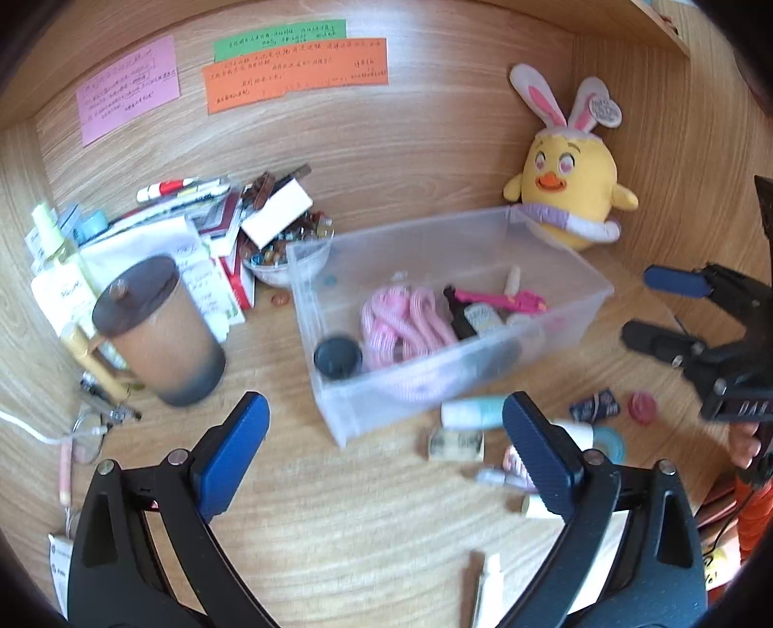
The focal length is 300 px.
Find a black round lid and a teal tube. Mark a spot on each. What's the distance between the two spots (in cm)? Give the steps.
Black round lid: at (337, 356), depth ≈ 15.0 cm
Teal tube: at (476, 414), depth ≈ 20.1 cm
Difference across the image ≈ 10.5 cm
Depth difference = 20.1 − 15.0 = 5.1 cm
Distance = √(difference across the image² + depth difference²) = √(10.5² + 5.1²) = 11.7 cm
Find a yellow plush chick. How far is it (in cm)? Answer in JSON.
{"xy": [565, 191], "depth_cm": 30.1}
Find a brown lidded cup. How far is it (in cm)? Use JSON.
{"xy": [160, 334], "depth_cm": 16.9}
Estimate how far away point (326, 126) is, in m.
0.291
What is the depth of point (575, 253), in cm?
24.2
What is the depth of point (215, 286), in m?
0.257
